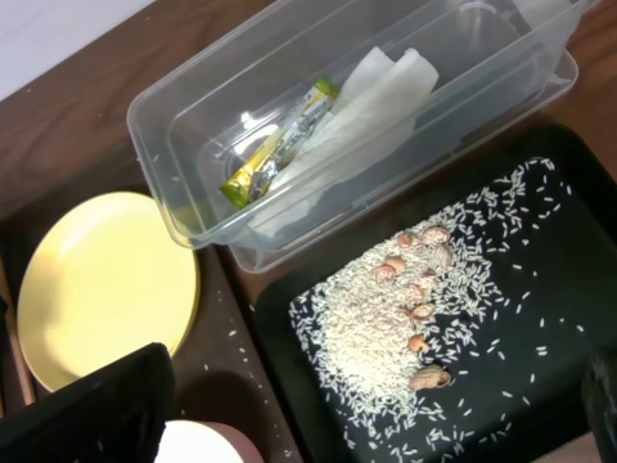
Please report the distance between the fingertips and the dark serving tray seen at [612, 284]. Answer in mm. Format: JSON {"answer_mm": 266}
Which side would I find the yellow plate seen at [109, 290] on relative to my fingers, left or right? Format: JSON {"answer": "left"}
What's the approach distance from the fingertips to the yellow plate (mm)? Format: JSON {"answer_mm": 254}
